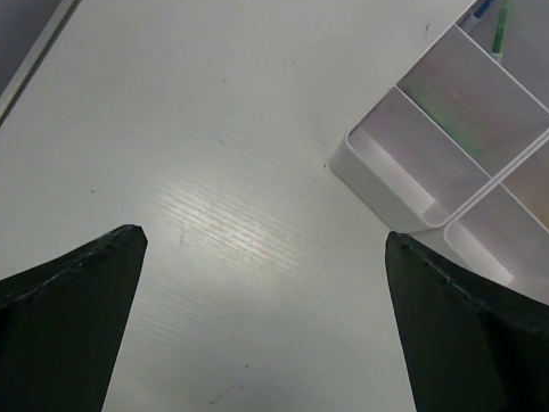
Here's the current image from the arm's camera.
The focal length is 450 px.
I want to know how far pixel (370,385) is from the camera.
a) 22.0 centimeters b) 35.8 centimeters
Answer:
b)
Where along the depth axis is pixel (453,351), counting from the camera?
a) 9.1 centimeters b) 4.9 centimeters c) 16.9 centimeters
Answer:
a)
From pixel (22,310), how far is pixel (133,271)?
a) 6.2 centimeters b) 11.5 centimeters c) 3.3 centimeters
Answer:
a)
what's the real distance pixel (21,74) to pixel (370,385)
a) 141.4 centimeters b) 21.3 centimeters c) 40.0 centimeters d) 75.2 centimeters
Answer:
c)
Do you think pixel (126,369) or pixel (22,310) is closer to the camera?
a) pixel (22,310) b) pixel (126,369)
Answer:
a)
